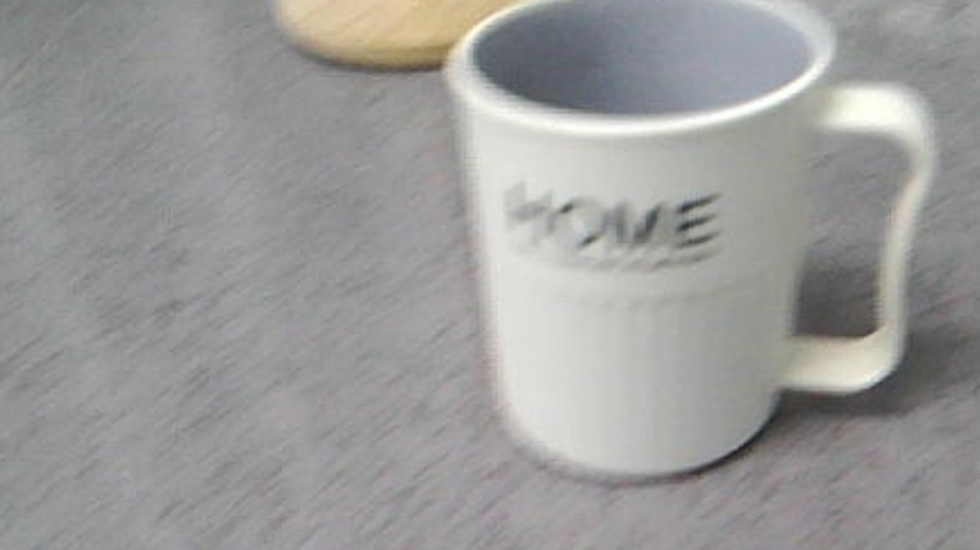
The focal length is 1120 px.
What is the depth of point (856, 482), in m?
0.277
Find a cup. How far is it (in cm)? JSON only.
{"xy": [644, 223], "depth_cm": 23.1}
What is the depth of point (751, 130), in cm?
22.4
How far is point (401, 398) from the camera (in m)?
0.308
